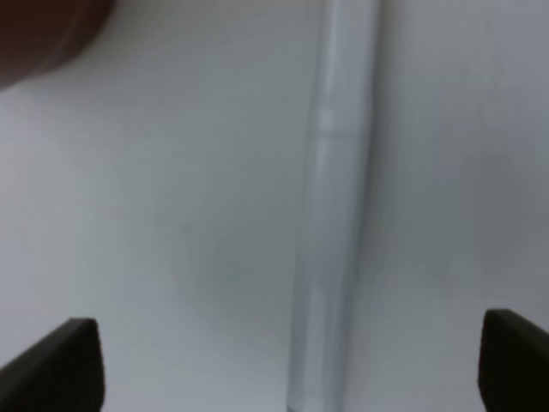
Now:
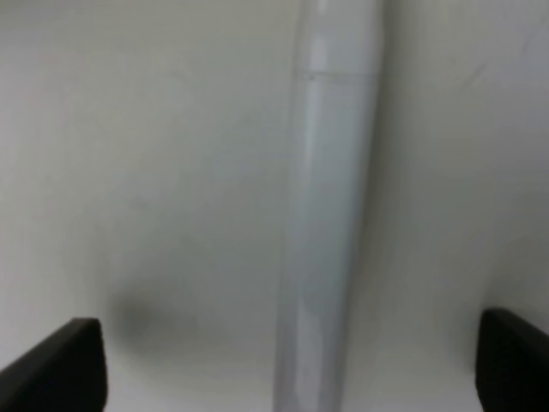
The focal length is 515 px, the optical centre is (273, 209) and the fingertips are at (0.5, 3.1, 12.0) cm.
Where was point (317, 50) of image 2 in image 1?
[324, 115]
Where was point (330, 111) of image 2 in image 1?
[334, 159]
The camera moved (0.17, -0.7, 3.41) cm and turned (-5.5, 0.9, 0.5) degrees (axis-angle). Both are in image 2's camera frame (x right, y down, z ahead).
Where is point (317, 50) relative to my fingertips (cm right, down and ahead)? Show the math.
Match in image 1: (324, 115)
Lens distortion: small
Corrected for the turn = (324, 115) rotated by (5.5, -0.9, -0.5) degrees = (316, 63)
Shift in y = 63 - 50 = 13 px
Pixels from centre = 63 - 209 = -146 px
Depth = (focal length · move down - pixels from centre · move ahead) / shift = (515 · (-0.7) - (-146) · 3.41) / 13 = (-360.5 - (-497.86)) / 13 = 137.36 / 13 = 10.6 cm
Right of the camera = (x - centre x) · depth / focal length = (317 - 273) · 10.6 / 515 = 0.9 cm
Down from the camera = (y - centre y) · depth / focal length = (50 - 209) · 10.6 / 515 = -3.3 cm
From the fingertips = (right, down, depth) - fingertips = (0.9, -3.3, 10.6) - (0.5, 3.1, 12.0) = (0.4, -6.4, -1.4) cm
Between the fingers? no
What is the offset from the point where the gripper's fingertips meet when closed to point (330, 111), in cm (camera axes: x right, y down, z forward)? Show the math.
Match in image 1: (334, 159)
Lens distortion: small
Corrected for the turn = (334, 159) rotated by (5.5, -0.9, -0.5) degrees = (326, 108)
Shift in x = 326 - 330 = -4 px, too small to triangulate
Estimated depth ≈ 10.5 cm
Right of the camera = (x - centre x) · depth / focal length = (330 - 273) · 10.5 / 515 = 1.2 cm
Down from the camera = (y - centre y) · depth / focal length = (111 - 209) · 10.5 / 515 = -2.0 cm
From the fingertips = (right, down, depth) - fingertips = (1.2, -2.0, 10.5) - (0.5, 3.1, 12.0) = (0.7, -5.1, -1.5) cm
Between the fingers? no
